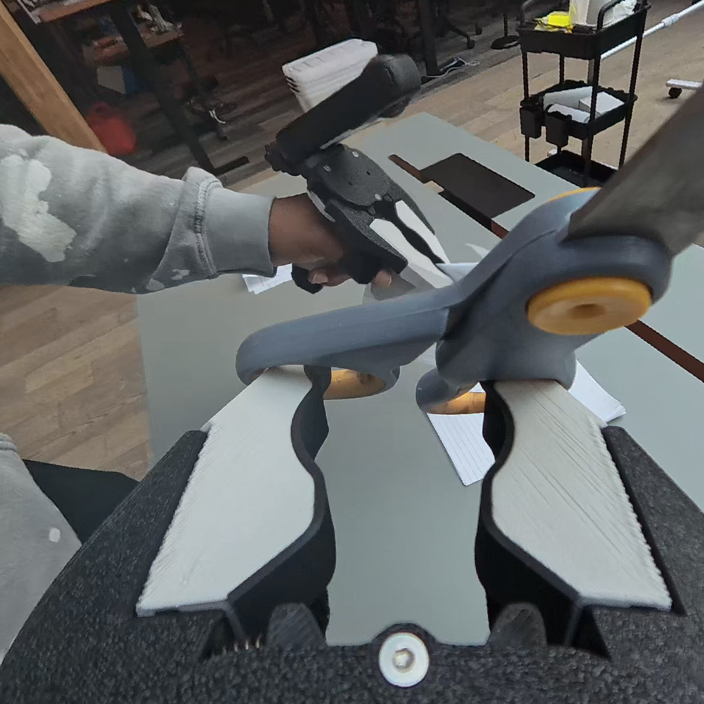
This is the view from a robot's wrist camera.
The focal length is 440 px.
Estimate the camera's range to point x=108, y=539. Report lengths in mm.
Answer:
74mm.
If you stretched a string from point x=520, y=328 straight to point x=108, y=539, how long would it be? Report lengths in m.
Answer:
0.080m.
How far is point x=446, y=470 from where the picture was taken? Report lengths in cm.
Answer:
44.2cm.
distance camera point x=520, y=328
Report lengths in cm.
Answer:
8.4cm.
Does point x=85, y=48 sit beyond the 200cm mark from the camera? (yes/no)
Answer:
Yes.
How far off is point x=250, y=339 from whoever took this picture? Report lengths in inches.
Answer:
4.5in.
